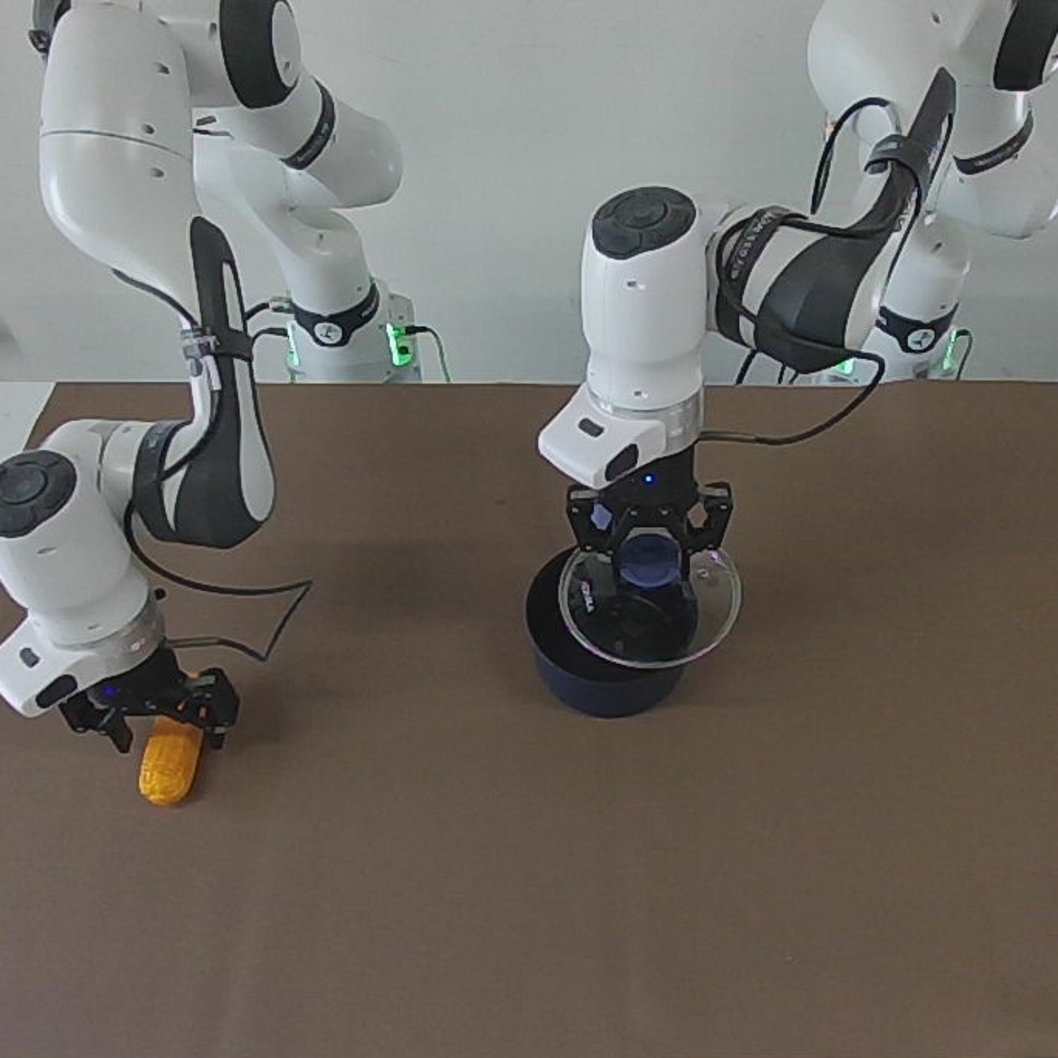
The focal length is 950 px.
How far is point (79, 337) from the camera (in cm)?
194.9
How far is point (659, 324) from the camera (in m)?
0.622
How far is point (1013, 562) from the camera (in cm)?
107.7
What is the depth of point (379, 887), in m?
0.860
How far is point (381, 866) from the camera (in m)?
0.869
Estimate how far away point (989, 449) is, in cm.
117.5
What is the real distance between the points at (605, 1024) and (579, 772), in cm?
22.6
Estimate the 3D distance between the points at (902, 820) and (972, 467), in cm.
47.2
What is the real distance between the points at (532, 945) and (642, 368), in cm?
50.9
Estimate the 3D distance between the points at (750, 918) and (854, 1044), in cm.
12.8
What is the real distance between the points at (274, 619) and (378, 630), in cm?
11.2
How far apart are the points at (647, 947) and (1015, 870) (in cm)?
34.9
